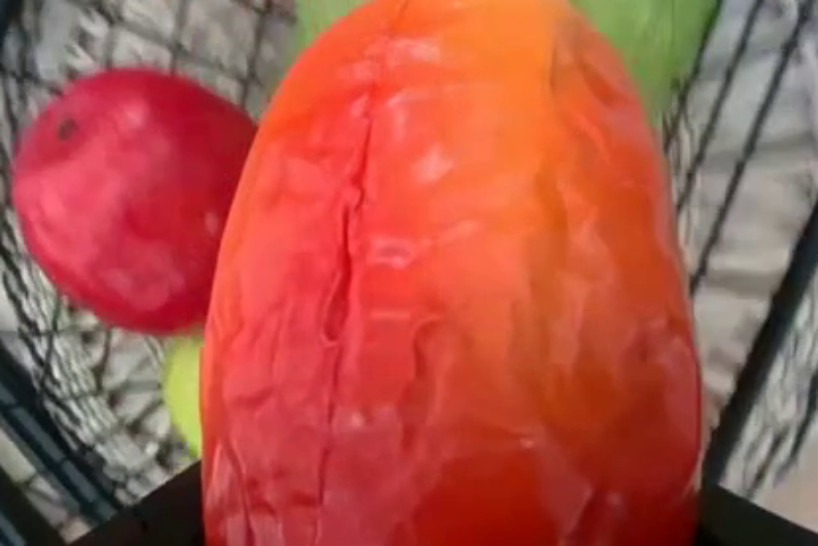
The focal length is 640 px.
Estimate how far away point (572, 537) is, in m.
0.061
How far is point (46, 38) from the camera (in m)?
0.301
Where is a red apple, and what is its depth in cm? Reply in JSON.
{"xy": [127, 194], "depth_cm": 17.1}
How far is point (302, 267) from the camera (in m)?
0.067
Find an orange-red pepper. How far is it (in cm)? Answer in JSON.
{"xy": [450, 340], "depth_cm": 6.1}
